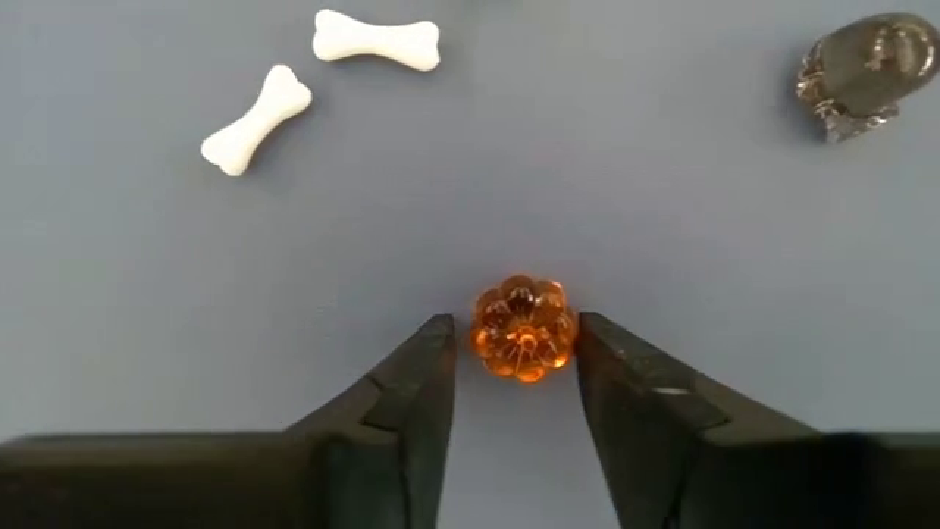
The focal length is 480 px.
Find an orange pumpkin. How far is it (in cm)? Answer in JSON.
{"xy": [523, 326], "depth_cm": 9.8}
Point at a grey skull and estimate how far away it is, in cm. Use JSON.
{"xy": [861, 66], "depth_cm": 8.7}
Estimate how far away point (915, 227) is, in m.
0.106
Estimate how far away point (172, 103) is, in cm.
9.8
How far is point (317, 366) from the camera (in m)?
0.107
